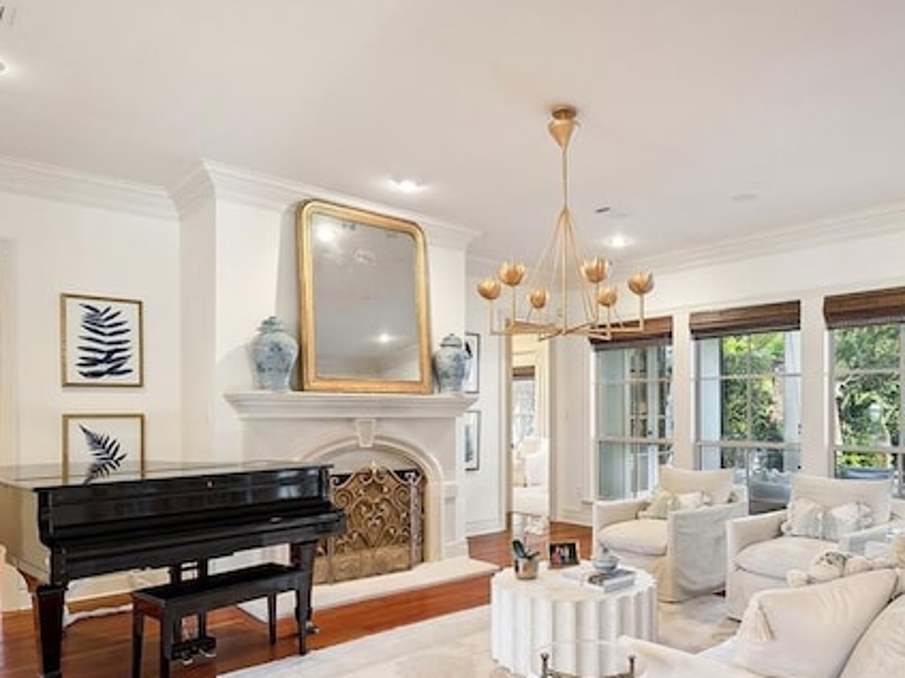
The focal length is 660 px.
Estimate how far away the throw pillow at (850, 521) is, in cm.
409.0
